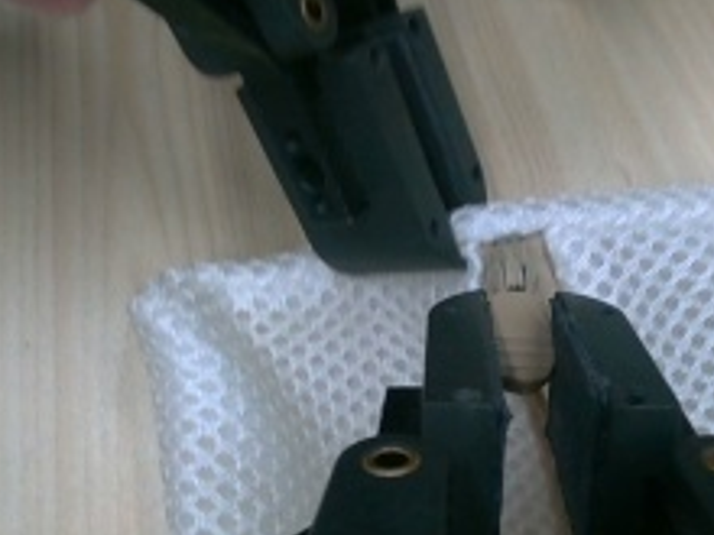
Does pixel [563, 72] fall at a range of less than 4.5 in from the camera?
a) Yes
b) No
b
Quick one: depth of pixel [316, 458]?
a) 4.4 in
b) 1.0 in
c) 2.1 in
d) 0.5 in
a
Which is more close to camera, pixel [8, 235] or pixel [569, 254]?
a) pixel [569, 254]
b) pixel [8, 235]
a
How far does pixel [154, 160] lie from the point of view of this shot?
a) 19.3 in
b) 6.6 in
c) 3.9 in
d) 11.3 in
b
From the camera's point of view, is pixel [404, 157] or pixel [8, 497] farther away?
a) pixel [404, 157]
b) pixel [8, 497]
b
